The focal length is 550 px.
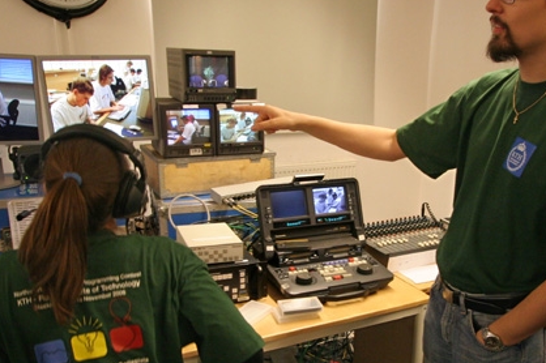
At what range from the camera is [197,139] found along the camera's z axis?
244cm

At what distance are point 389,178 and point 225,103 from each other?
2.53 m

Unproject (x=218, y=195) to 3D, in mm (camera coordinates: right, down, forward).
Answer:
(-215, 66, 2375)

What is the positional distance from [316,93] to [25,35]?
1.95 metres

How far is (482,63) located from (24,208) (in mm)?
3341

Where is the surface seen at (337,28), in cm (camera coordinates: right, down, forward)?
(51, -115, 434)

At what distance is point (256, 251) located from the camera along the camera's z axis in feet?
6.96

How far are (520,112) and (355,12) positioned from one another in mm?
3319

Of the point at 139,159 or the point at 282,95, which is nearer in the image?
the point at 139,159

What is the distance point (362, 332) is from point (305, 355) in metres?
0.55

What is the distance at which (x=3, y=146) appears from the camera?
2.24 meters

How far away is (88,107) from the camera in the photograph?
236 cm

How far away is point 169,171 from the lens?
241 centimetres

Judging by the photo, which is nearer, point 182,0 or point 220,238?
point 220,238

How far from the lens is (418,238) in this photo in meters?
2.33

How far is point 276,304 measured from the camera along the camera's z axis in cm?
195

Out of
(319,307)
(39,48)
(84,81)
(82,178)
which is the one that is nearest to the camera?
(82,178)

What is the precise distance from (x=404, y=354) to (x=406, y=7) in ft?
10.5

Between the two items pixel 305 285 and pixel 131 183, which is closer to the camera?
pixel 131 183

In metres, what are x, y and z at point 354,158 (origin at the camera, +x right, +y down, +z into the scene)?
(0.70, -0.18, 4.67)

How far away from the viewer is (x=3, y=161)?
2402 mm

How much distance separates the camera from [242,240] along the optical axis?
2.01 meters

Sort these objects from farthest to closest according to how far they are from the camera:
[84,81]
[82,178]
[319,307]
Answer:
1. [84,81]
2. [319,307]
3. [82,178]
